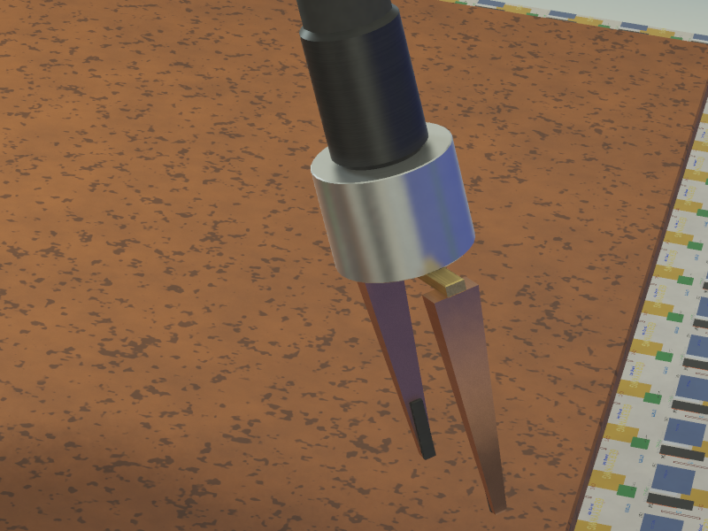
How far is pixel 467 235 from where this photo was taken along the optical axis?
1.20m

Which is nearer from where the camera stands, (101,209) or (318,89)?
(318,89)

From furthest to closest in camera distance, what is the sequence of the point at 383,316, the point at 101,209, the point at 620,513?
1. the point at 620,513
2. the point at 101,209
3. the point at 383,316

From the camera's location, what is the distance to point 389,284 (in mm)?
1256

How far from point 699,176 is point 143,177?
2741 mm

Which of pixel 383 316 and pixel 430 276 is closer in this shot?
pixel 430 276

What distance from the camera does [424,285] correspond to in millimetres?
2102

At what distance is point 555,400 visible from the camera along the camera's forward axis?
1.94 meters

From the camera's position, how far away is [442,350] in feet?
3.90

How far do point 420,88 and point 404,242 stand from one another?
133.5 centimetres

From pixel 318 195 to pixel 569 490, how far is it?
0.67 m

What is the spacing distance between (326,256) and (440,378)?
0.22 m

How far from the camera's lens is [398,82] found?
1.16m

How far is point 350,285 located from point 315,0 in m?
0.95

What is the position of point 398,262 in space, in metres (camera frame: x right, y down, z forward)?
(0.020, -0.001, 1.179)

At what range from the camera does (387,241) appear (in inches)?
46.28

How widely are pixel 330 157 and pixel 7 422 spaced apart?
0.69 metres

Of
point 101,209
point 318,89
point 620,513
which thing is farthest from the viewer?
point 620,513

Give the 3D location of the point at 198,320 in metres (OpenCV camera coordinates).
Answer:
(-0.116, 0.041, 2.005)

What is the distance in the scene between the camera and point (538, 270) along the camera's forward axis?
2.15 metres

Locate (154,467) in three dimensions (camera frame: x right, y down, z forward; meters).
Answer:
(-0.133, 0.135, 1.794)

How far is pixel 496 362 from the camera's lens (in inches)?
78.32

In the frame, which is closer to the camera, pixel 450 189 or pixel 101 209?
pixel 450 189
